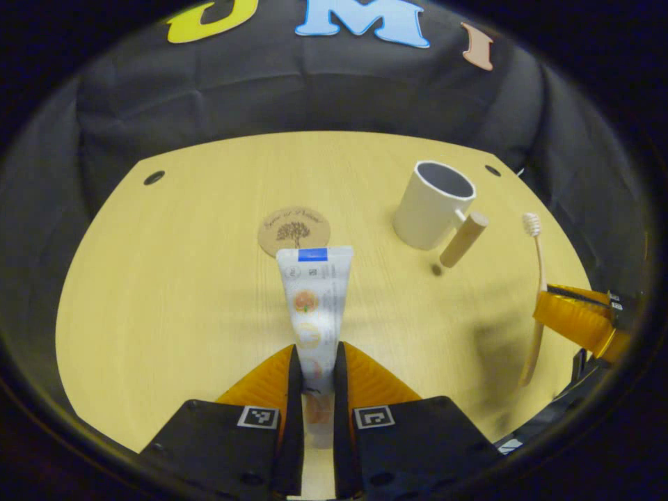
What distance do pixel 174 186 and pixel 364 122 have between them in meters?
0.613

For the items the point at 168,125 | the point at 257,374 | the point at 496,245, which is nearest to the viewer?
the point at 257,374

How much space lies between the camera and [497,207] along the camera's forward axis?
1.280 feet

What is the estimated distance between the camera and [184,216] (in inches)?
11.61

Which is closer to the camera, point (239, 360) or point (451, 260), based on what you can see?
point (239, 360)

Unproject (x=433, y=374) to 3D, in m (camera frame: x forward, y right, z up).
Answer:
(0.189, 0.111, -0.151)

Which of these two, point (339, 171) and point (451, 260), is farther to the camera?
point (339, 171)

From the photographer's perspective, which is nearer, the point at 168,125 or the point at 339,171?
the point at 339,171

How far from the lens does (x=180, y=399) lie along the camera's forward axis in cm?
13.7

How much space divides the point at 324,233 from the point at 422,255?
137 mm

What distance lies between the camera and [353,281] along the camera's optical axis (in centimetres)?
25.4

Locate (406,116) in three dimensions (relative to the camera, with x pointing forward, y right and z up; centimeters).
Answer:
(60.9, 25.6, 52.2)

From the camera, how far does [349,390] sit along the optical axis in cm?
8.7

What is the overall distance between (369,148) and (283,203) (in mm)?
303

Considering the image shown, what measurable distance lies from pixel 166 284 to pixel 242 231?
13.2cm

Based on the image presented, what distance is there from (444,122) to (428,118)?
2.82 inches

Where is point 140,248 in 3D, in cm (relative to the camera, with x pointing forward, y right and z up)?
(24.7, -29.5, 0.7)

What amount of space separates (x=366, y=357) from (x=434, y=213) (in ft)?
0.644

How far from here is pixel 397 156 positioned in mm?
470

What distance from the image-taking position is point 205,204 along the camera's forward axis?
1.033 ft

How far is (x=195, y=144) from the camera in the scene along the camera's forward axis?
600mm

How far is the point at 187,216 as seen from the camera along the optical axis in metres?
0.294

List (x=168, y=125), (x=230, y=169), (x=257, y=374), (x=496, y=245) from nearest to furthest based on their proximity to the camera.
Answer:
(x=257, y=374), (x=496, y=245), (x=230, y=169), (x=168, y=125)
